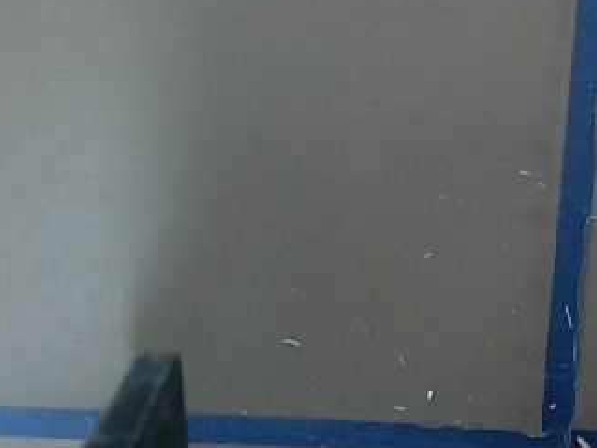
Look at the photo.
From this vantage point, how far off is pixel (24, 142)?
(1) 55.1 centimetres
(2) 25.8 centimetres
2
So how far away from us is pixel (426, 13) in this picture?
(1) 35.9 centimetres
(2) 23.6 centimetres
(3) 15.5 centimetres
2
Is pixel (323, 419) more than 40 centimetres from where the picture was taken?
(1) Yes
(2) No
2
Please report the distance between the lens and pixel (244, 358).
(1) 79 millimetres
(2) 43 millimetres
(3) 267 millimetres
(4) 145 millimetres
3
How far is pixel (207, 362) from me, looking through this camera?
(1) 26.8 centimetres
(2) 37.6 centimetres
1
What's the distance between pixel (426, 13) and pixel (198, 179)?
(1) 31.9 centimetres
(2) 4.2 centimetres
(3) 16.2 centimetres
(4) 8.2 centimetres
4
